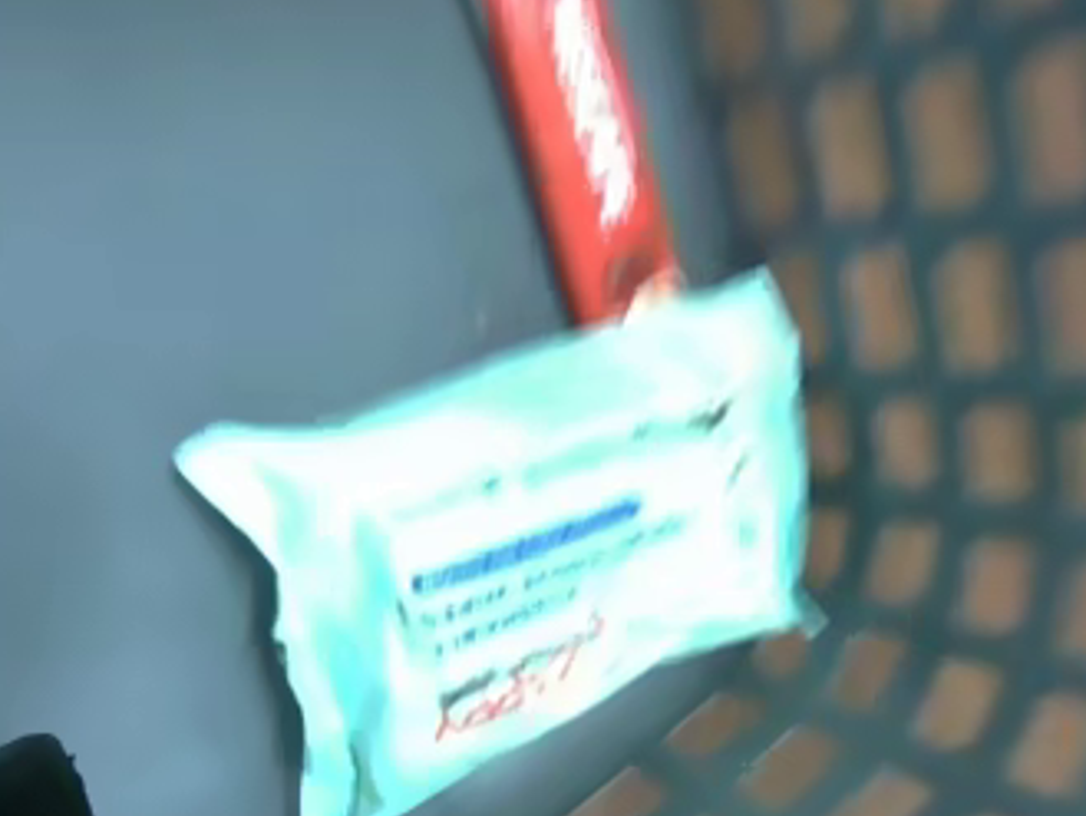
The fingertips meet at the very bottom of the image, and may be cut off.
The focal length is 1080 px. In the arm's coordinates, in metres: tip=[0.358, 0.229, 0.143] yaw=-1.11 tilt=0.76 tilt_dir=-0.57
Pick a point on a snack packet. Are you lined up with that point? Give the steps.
Snack packet: pixel (526, 536)
Spot straight below the gripper: (190, 543)
Gap right in the image ≈ 0.058 m
Gap up in the image ≈ -0.002 m
Image right, in the arm's axes = (cos(yaw), sin(yaw)) = (cos(-1.11), sin(-1.11)) = (0.445, -0.896)
Image up, in the arm's axes = (-sin(yaw), cos(yaw)) = (0.896, 0.445)
Move = gap right × image right + gap up × image up = 0.058 × (0.445, -0.896) + (-0.002) × (0.896, 0.445) = (0.024, -0.053) m
Target = tip + move = (0.358, 0.229) + (0.024, -0.053) = (0.382, 0.176) m
Distance to move = √(0.024² + (-0.053)²) = 0.058 m
Lined up (within 0.02 m)? 0.058 ≥ 0.02, so no
